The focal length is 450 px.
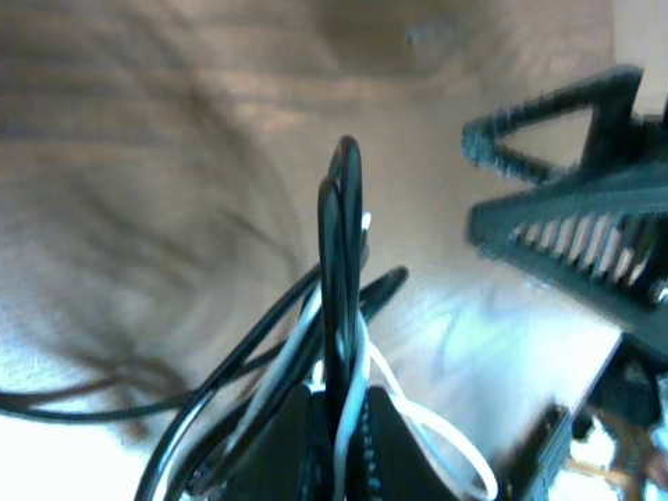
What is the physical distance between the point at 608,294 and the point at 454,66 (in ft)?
0.896

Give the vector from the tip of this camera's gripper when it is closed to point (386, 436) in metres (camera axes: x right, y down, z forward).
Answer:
(0.007, -0.005, -0.026)

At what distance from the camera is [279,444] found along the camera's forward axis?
6.7cm

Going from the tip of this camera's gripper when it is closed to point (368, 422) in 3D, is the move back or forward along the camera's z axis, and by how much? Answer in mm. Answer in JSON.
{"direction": "back", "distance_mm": 19}

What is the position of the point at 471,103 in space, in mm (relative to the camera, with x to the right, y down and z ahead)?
(117, -126, 384)

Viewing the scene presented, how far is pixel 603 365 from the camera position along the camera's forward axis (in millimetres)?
713

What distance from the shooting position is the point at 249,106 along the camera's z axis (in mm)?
231

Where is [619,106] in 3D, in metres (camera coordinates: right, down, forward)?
(0.128, -0.064, 0.199)

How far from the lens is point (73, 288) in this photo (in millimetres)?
177

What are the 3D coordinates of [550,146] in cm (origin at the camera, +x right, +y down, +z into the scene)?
(23.7, -11.3, 48.9)

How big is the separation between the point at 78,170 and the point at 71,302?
52 mm

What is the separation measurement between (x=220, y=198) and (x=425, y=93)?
19.1 centimetres

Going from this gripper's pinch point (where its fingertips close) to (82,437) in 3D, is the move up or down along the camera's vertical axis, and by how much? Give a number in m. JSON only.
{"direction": "down", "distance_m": 0.042}

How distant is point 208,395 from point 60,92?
0.139 m

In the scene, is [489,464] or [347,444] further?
[489,464]

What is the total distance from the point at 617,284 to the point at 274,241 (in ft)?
0.525

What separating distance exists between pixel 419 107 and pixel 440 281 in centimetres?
13.6

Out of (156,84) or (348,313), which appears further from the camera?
(156,84)

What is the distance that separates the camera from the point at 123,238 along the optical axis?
0.624ft

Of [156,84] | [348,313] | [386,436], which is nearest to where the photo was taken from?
[386,436]

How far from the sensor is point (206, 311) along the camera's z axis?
0.218 meters

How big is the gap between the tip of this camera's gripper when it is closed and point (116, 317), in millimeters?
131

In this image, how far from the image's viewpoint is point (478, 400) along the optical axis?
41.6cm

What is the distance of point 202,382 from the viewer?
0.218 metres

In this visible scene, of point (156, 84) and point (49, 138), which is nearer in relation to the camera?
point (49, 138)

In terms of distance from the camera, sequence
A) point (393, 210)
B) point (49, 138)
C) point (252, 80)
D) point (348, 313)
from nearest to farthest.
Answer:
point (348, 313) < point (49, 138) < point (252, 80) < point (393, 210)

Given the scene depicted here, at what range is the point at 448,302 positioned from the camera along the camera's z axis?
1.223 feet
